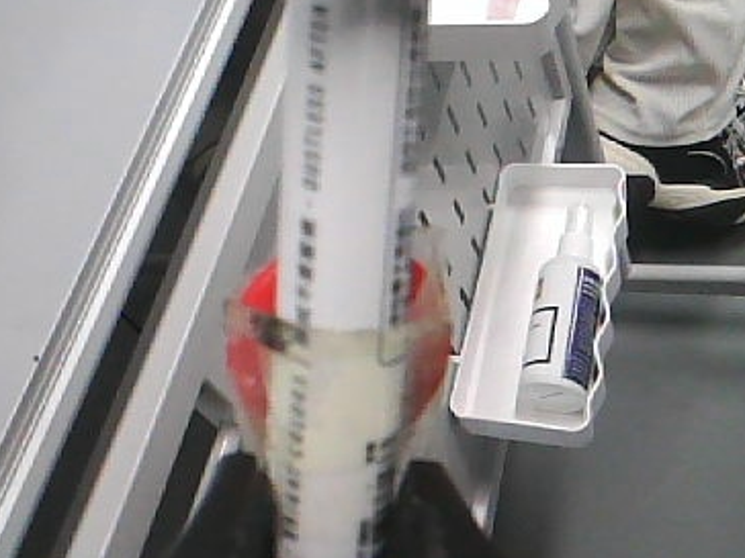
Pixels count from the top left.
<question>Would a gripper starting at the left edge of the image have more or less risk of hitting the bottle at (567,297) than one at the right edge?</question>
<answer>less</answer>
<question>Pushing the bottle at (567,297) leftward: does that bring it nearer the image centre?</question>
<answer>yes</answer>
